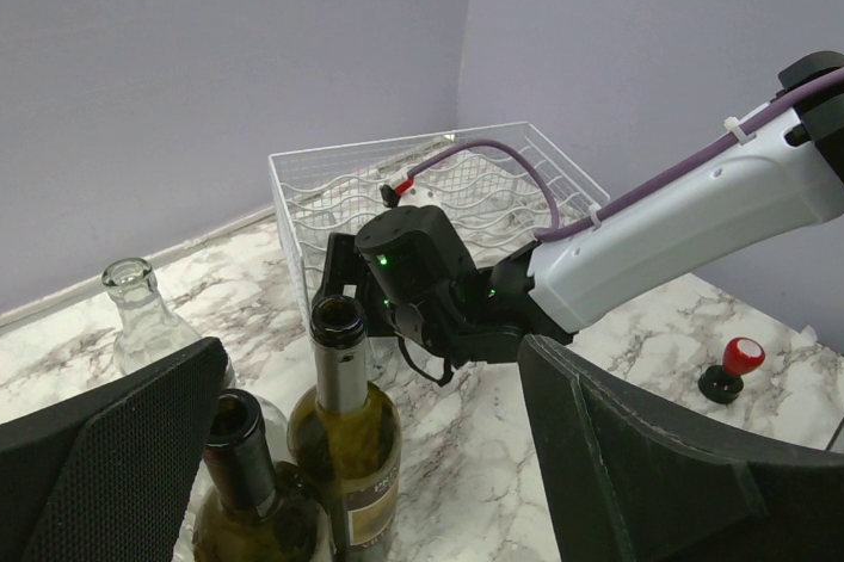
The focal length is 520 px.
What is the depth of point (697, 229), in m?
0.298
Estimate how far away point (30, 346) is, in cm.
59.8
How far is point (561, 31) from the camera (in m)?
0.776
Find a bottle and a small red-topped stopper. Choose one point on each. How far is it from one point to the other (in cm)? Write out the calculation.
Bottle: at (344, 436), depth ≈ 30.4 cm
Small red-topped stopper: at (744, 352), depth ≈ 53.4 cm
Gap in the image plane ≈ 39.4 cm
Depth gap = 53.4 - 30.4 = 23.0 cm
Distance = sqrt(gap in the image plane^2 + depth gap^2) = sqrt(39.4^2 + 23.0^2) = 45.6 cm
